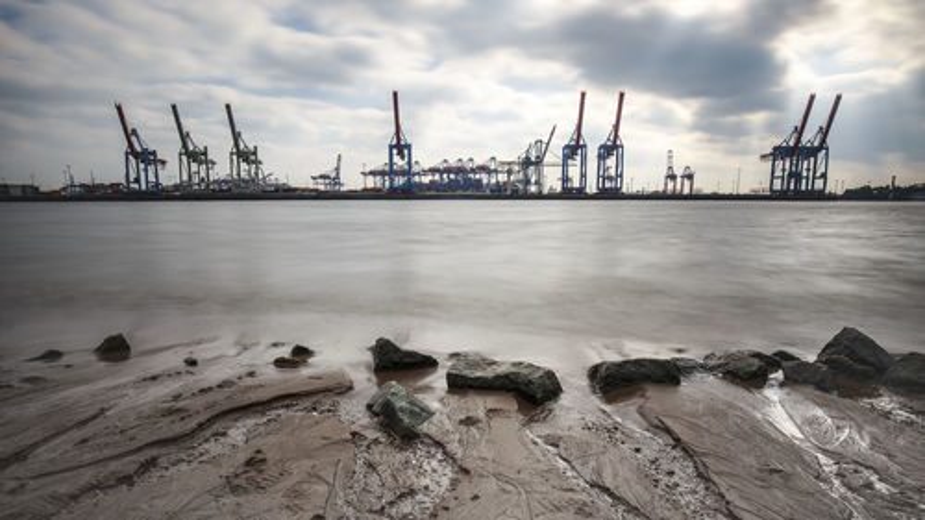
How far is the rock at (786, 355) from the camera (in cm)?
354.9
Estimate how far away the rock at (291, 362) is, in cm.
335.4
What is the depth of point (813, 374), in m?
3.053
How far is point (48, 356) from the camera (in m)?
3.562
